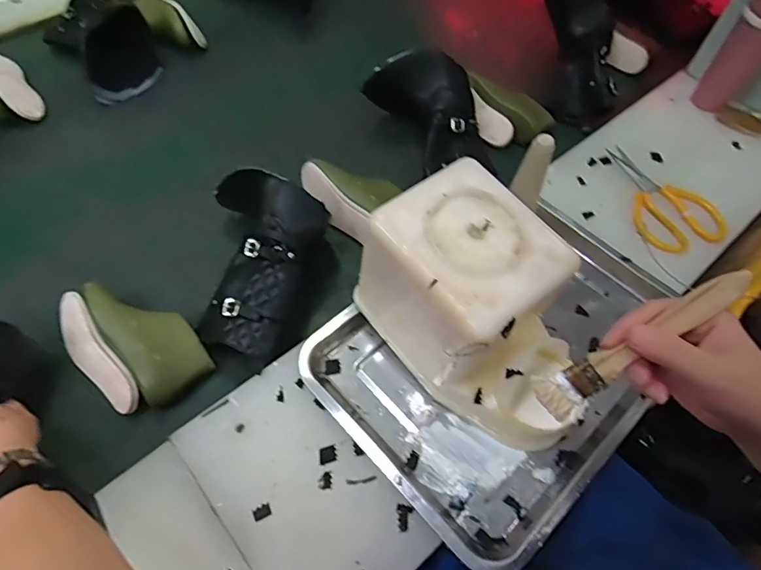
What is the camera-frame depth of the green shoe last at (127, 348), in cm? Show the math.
Edges: (87, 282), (171, 399)
Physical span across the line of sight ≈ 16.6 cm
Span in pixels = √((171 − 87)² + (399 − 282)²) = 144 px
Focal length ≈ 480 px
Distance = focal length × physical span / span in pixels = 480 × 16.6 / 144 = 55.3 cm
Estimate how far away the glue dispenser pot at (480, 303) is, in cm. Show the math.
Edges: (375, 210), (581, 417)
Physical span across the line of sight ≈ 27.9 cm
Span in pixels = √((581 − 375)² + (417 − 210)²) = 292 px
Distance = focal length × physical span / span in pixels = 480 × 27.9 / 292 = 45.9 cm
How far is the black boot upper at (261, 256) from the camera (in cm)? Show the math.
Edges: (280, 175), (223, 345)
Physical span across the line of sight ≈ 21.5 cm
Span in pixels = √((280 − 223)² + (345 − 175)²) = 179 px
Distance = focal length × physical span / span in pixels = 480 × 21.5 / 179 = 57.7 cm
